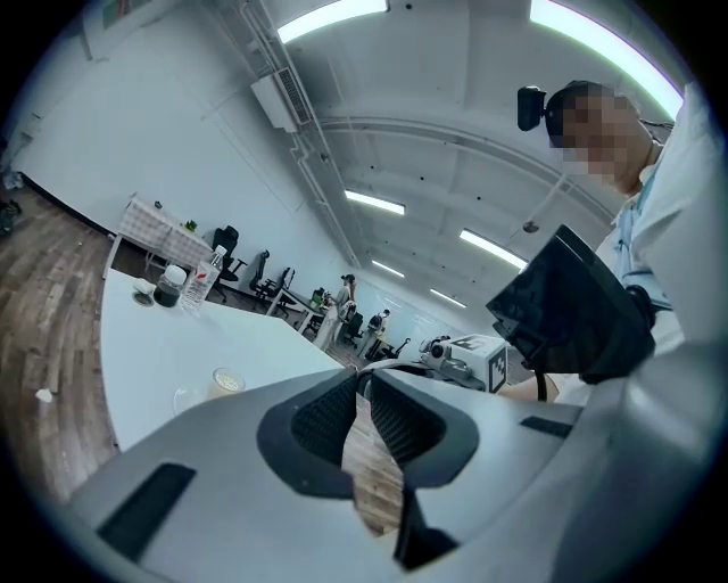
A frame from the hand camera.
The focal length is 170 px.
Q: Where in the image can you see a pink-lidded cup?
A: Pink-lidded cup not found
